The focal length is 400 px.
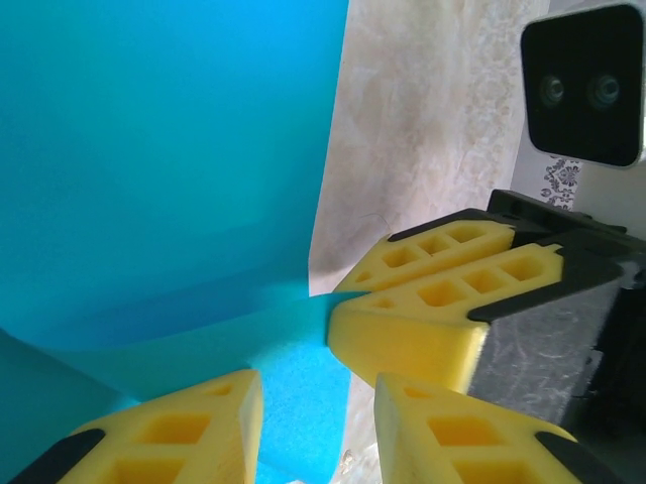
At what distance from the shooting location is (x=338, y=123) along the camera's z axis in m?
0.14

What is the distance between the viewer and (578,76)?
0.11 m

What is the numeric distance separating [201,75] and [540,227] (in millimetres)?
97

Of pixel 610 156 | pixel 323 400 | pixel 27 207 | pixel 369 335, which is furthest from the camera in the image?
pixel 323 400

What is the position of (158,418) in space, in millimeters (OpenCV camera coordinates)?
(-28, 31, 70)

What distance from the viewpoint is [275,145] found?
116 mm

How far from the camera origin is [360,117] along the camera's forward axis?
0.15 m

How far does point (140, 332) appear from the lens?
0.09 metres

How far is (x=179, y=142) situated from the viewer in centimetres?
8.8

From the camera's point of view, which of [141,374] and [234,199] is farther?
[234,199]

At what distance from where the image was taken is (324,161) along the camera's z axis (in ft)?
0.46

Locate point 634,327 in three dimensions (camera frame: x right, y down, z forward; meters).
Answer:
(0.080, 0.021, 0.099)

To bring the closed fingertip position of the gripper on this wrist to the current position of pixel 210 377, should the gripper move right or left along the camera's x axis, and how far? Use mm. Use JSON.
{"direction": "left", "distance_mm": 24}

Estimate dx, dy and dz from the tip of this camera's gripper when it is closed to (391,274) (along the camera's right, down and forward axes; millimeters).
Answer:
(18, -27, 7)

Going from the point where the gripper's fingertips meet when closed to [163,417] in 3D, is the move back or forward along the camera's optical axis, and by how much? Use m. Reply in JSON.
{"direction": "back", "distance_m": 0.024}

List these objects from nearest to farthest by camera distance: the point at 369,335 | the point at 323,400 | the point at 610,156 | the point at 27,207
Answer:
the point at 27,207
the point at 369,335
the point at 610,156
the point at 323,400

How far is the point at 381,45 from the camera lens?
0.508ft

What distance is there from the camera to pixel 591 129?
0.363ft

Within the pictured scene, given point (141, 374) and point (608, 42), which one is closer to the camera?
point (141, 374)

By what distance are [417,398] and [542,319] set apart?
0.03 meters

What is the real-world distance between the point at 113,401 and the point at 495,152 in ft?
1.37

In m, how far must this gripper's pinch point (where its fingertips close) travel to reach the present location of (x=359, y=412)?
0.15

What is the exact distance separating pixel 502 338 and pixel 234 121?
79 millimetres

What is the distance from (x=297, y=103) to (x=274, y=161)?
0.02 m

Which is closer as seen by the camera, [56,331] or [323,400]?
[56,331]

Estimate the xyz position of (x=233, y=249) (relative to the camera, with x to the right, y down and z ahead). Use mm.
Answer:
(-23, 1, 110)
